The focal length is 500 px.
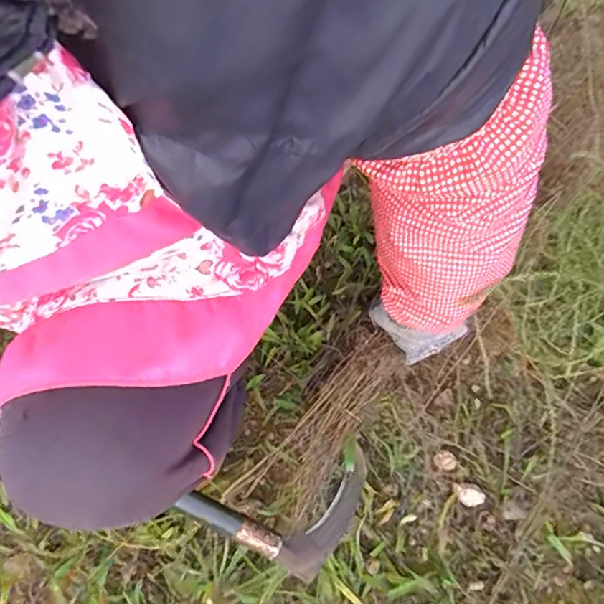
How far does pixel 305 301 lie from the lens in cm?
67.3

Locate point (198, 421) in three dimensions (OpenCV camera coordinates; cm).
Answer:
(-6.3, 7.2, 30.4)

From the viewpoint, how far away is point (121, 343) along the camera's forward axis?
0.281 metres

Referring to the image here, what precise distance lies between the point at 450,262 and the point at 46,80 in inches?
12.26

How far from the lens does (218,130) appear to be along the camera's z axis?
158 mm

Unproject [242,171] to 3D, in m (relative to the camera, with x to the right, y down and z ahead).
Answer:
(-0.020, -0.044, 0.170)

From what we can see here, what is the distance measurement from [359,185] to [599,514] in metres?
0.532

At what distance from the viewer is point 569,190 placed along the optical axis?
0.433 meters

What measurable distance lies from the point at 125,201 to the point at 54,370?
0.419ft

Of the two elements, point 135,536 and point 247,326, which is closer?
point 247,326

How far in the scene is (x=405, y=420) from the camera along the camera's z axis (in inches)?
25.59

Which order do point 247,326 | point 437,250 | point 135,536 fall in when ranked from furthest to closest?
point 135,536 → point 437,250 → point 247,326

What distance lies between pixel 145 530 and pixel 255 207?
51.0 centimetres

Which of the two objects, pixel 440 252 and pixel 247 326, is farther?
pixel 440 252

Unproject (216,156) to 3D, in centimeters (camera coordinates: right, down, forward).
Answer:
(-2.9, -4.9, 17.0)

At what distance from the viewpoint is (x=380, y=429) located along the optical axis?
0.635m

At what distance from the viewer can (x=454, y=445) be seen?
651 millimetres

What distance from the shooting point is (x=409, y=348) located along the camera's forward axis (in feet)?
1.727

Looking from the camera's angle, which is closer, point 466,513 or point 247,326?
point 247,326

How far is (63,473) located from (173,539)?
14.04 inches

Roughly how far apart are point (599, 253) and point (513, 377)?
0.686 feet

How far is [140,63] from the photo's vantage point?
0.132m

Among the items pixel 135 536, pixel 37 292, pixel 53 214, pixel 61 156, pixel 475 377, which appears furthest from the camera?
pixel 475 377
